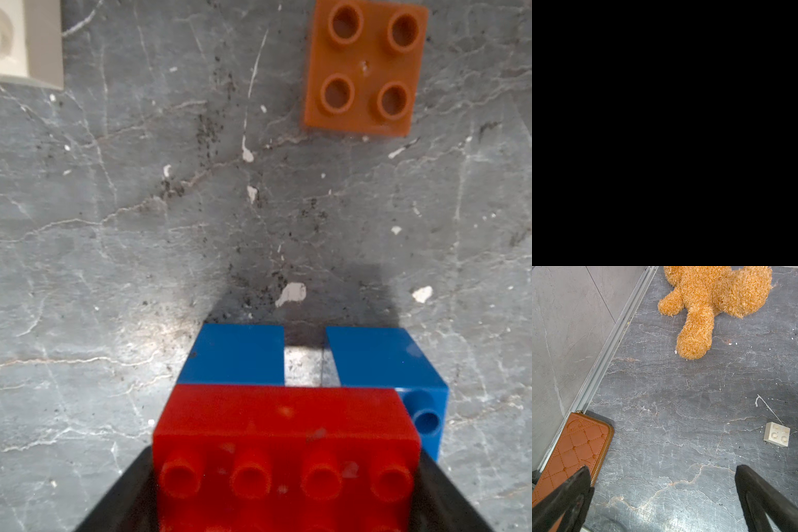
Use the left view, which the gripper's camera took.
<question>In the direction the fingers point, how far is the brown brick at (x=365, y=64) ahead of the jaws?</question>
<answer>5.1 centimetres</answer>
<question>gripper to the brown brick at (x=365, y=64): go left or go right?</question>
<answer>Right</answer>
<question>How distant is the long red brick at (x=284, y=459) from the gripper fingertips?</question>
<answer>1.5 centimetres</answer>
